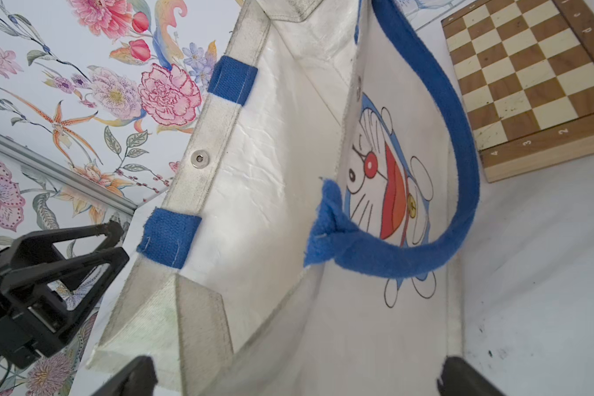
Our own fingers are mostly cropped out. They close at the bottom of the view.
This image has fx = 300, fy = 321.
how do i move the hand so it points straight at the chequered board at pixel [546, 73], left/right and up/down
You'd go 9.5 inches to the right and 2.7 inches up.
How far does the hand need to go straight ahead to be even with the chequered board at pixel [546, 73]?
Around 9.8 inches to go.
